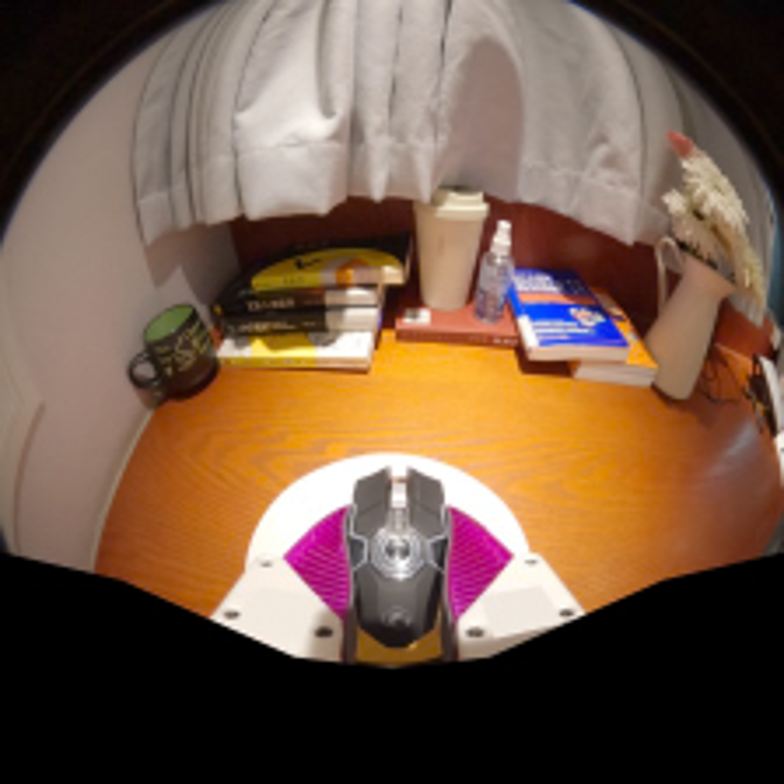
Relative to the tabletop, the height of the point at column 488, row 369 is 0.0 inches.
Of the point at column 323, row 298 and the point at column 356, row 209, the point at column 356, row 209 is higher.
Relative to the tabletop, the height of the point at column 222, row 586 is 0.0 inches.
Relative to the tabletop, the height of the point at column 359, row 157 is 9.3 inches.
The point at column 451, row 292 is 2.2 inches above the tabletop.
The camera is 9.8 inches above the tabletop.
